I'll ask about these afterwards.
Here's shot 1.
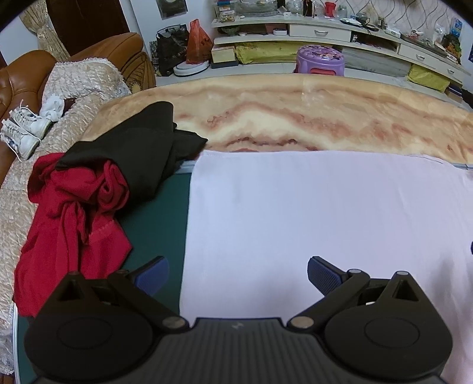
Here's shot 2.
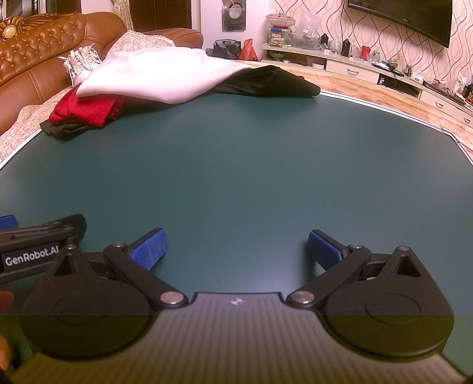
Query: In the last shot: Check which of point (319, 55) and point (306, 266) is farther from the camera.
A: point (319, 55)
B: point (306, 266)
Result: A
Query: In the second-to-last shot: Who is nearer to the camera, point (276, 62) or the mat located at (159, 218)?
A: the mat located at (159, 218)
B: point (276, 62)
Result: A
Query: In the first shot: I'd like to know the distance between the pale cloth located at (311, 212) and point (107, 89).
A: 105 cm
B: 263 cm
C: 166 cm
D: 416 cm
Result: A
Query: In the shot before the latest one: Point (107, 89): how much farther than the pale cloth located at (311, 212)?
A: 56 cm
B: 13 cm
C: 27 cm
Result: A
